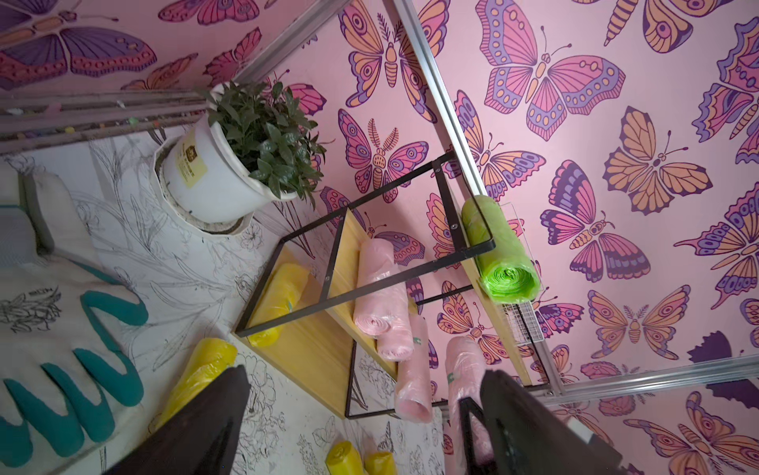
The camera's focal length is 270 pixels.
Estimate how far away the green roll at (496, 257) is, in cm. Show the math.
Actual size ~ 12.9 cm
Edge pixels: (466, 200), (521, 302)
Size in the image = sqrt((521 - 466)**2 + (302 - 200)**2) = 116 px
Distance from the camera = focal length * actual size / size in the image = 270 * 12.9 / 116 = 30.0 cm
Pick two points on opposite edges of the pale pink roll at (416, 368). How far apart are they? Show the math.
Actual size ~ 4.8 cm
Edge pixels: (398, 370), (429, 368)
Size in the image = sqrt((429 - 398)**2 + (370 - 368)**2) = 31 px
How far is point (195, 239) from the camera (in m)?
0.391
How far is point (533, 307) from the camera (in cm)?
79.5
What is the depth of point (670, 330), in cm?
75.7
